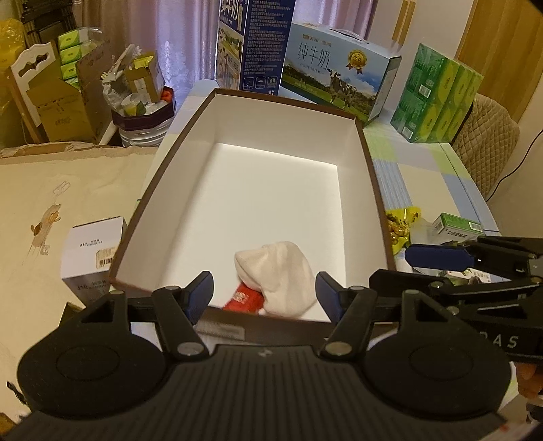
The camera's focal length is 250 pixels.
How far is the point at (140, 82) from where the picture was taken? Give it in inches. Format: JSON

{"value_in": 31.8}

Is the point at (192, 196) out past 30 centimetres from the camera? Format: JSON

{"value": true}

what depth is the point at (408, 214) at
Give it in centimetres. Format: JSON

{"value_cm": 39.1}

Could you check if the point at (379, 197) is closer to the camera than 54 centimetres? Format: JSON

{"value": true}

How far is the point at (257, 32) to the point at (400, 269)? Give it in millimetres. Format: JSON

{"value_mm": 477}

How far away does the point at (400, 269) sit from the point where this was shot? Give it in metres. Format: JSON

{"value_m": 0.345}

